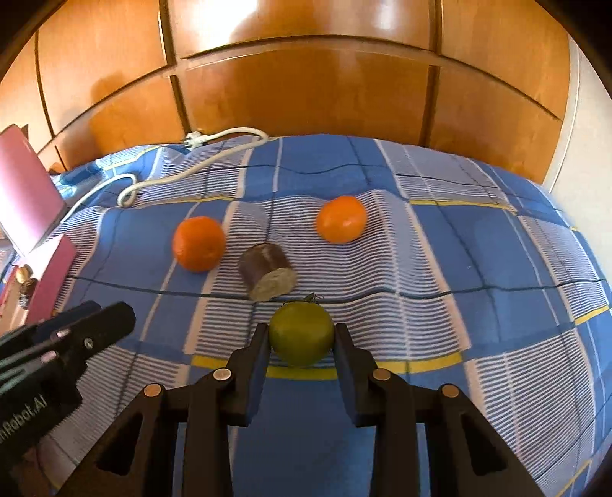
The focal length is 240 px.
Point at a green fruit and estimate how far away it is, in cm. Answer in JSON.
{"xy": [300, 330], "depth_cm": 10.4}
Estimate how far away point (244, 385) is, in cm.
7.3
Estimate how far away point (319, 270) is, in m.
0.16
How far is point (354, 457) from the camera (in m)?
0.08
